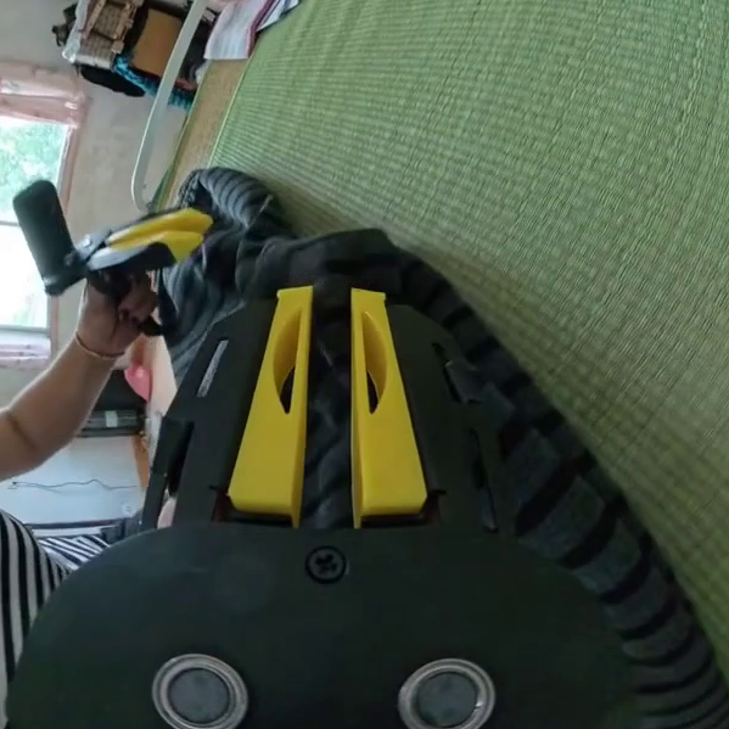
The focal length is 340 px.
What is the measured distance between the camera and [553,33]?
0.635 ft

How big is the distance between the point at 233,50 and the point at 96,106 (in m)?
3.60

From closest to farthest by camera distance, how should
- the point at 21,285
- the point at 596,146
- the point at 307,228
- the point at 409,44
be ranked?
the point at 596,146 < the point at 409,44 < the point at 307,228 < the point at 21,285

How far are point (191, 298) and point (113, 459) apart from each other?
17.209 ft

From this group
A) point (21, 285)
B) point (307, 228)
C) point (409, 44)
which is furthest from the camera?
point (21, 285)

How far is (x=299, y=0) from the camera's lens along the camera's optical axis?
452 mm

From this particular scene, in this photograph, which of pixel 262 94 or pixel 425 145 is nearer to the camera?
pixel 425 145

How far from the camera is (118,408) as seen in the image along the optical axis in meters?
4.41

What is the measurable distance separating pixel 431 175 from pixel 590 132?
0.538ft

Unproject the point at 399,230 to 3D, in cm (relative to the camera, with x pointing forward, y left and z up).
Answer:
(34.9, -4.0, 14.1)

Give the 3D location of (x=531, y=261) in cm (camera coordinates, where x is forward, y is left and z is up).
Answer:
(25.8, -13.9, 8.0)

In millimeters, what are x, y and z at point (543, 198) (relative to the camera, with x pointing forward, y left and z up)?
(243, -153, 130)

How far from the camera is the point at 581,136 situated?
0.21m

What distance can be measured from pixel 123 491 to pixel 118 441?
104.0 centimetres

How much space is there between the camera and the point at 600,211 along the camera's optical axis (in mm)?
212

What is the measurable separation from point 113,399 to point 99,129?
12.214ft

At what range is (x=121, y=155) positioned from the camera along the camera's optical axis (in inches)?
114.07

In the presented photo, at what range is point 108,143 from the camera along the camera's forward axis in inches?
106.56

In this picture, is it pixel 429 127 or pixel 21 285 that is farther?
pixel 21 285

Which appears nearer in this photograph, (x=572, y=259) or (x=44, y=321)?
(x=572, y=259)

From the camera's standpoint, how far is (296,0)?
17.63 inches

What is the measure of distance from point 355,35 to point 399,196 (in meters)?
0.31

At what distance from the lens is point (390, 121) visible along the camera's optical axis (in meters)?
0.34
